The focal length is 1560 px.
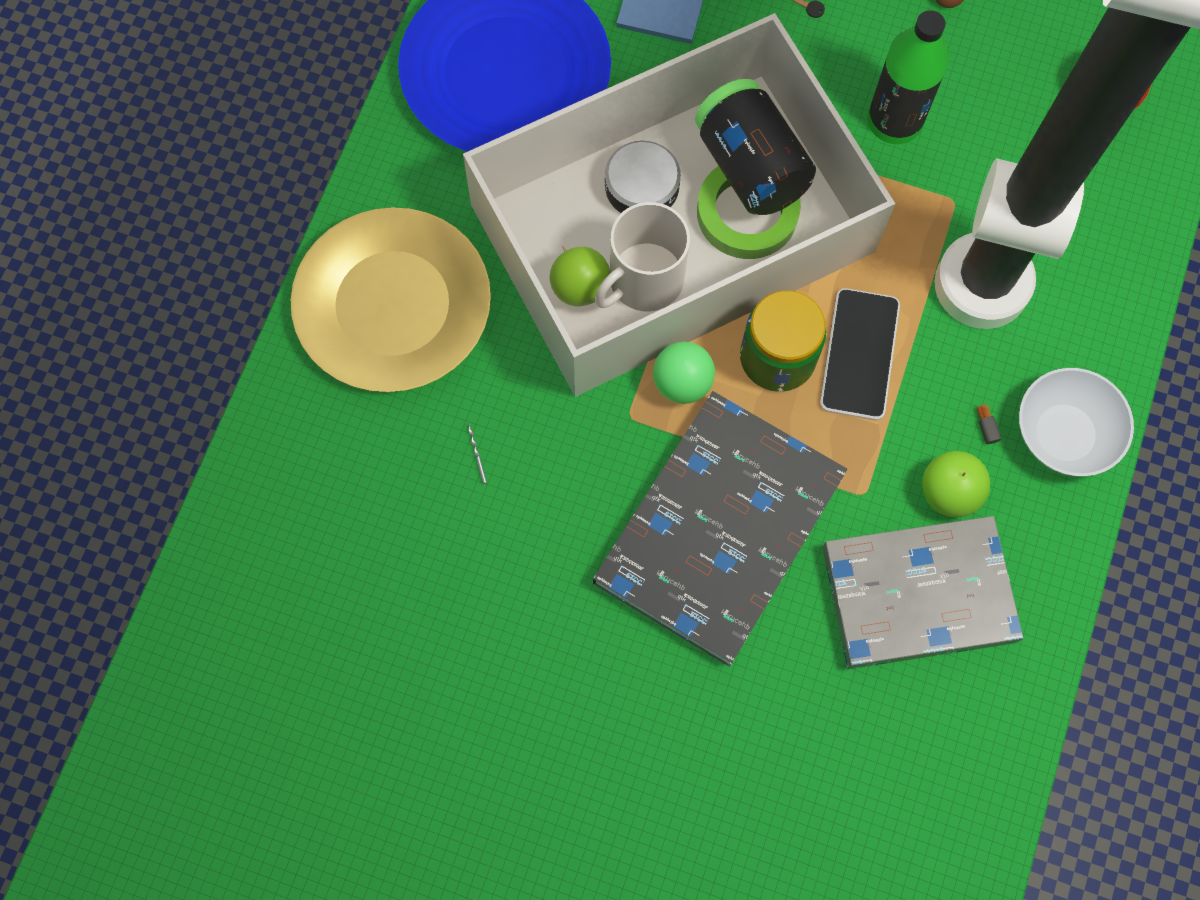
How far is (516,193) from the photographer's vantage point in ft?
5.803

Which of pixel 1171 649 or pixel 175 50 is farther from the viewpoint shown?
pixel 175 50

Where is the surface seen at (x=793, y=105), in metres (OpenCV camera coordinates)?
(0.220, -0.391, 1.765)

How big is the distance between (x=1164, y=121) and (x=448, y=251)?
2.767ft

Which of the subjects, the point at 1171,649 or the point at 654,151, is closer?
the point at 654,151

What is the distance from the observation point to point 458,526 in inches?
65.09

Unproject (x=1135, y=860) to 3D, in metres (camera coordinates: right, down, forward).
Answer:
(0.816, 0.626, 2.371)

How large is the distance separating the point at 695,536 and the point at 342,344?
0.442 metres

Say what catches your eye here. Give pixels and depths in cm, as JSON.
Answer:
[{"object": "book", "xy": [720, 527], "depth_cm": 162.9}, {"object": "bottle", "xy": [909, 80], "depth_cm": 166.8}]

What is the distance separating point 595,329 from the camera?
1.719 m

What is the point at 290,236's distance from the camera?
2.678 m

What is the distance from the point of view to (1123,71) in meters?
1.231

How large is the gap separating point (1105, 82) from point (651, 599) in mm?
672

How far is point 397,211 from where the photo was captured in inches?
68.73

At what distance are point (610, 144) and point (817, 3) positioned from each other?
311mm

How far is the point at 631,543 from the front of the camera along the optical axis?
1623mm

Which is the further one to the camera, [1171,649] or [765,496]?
[1171,649]

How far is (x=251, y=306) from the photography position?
263.8 centimetres
